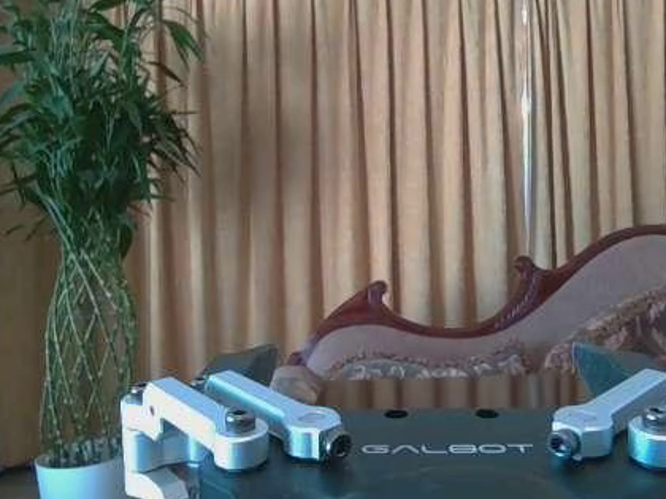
Query: So how far away from us is the spot at pixel <636, 54> in this picture, in m? Just the number.
Result: 2.81
Query: Say the depth of the spot at pixel <343, 175>. Give it in m. Just the number.
Result: 2.89
Query: What is the depth value of the gold curtain at <514, 156>, in m? Just the number.
Result: 2.82
Query: How far is the potted bamboo plant at <84, 282> away from the spot at pixel <636, 54>, in m? Just the number.
Result: 2.59
Query: Could you figure out which of the spot at pixel <495, 157> and the spot at pixel <83, 122> is farther away?
Result: spot at pixel <495, 157>
Query: i need the depth for the potted bamboo plant at <84, 282>
Give it in m. Just the number.
Result: 2.24
Query: depth of the spot at pixel <167, 325>
Give it in m. Just the number.
Result: 2.93
Query: Distance of the spot at pixel <173, 157> from camera < 6.3 metres?
Result: yes
